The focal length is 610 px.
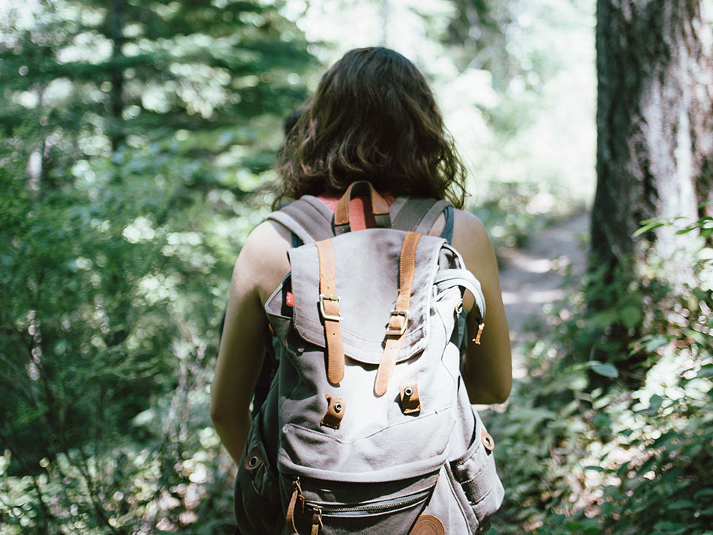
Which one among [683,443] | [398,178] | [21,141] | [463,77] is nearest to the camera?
[398,178]

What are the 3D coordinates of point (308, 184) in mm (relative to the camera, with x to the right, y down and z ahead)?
(-130, -227, 1685)

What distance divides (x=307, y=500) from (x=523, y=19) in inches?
798

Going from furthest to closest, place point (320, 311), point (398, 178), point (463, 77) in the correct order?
point (463, 77)
point (398, 178)
point (320, 311)

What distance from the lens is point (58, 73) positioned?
267 inches

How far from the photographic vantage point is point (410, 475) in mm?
1248

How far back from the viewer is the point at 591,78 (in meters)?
15.5

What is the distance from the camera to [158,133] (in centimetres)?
729

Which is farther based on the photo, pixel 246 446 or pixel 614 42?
pixel 614 42

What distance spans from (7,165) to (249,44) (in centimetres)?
554

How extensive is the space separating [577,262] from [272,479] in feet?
22.4

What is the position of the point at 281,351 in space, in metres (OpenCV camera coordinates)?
(-0.19, 0.21, 1.55)

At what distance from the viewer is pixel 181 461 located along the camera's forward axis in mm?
3156

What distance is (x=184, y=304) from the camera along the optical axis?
4.59 m

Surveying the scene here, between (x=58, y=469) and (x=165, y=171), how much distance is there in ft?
11.4

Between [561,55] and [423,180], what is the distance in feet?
63.5

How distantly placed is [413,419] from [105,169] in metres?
4.44

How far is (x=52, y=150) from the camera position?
266 inches

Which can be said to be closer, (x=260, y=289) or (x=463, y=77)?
(x=260, y=289)

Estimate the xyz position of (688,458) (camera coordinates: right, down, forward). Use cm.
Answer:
(138, 79, 256)

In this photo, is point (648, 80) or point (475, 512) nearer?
point (475, 512)

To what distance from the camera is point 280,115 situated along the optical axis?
29.4 ft

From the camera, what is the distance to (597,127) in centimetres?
352
